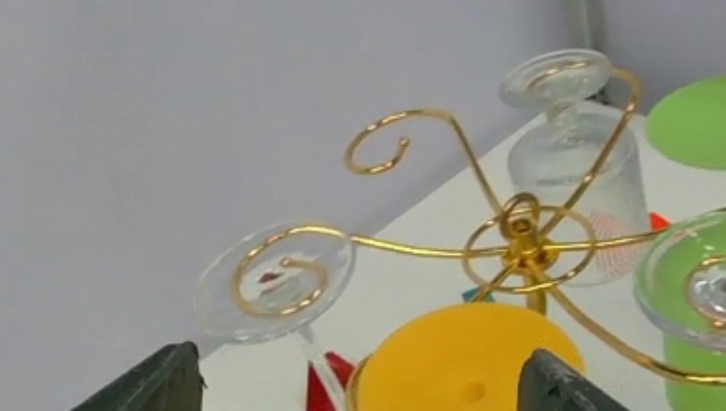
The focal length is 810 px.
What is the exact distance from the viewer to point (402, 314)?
2.658ft

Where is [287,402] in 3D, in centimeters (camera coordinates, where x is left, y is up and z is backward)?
(7.1, -18.7, -75.7)

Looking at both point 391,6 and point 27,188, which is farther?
point 391,6

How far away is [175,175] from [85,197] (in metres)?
0.089

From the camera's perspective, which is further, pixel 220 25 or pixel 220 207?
pixel 220 207

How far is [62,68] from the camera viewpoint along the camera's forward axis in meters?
0.682

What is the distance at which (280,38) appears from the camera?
31.53 inches

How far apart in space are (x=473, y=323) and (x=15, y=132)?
51.7 cm

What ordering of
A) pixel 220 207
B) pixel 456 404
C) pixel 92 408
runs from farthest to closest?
pixel 220 207, pixel 456 404, pixel 92 408

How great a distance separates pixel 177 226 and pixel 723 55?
0.627 m

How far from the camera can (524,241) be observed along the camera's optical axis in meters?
0.343

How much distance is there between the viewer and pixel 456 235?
2.920 feet

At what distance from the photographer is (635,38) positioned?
1009 millimetres

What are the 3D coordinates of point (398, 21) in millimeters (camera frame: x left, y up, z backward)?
(-38, 195, -884)

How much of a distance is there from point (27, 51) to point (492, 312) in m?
0.516

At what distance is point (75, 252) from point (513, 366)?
56.3cm

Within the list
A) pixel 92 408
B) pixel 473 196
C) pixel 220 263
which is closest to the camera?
pixel 92 408

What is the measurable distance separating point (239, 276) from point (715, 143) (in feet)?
0.680

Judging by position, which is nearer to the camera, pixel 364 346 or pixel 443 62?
pixel 364 346

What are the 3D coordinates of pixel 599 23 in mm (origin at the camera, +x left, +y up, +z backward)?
(-296, 227, -1037)

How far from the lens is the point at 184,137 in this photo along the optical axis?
2.530 ft

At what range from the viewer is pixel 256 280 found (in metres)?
0.354

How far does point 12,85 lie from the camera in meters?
0.661
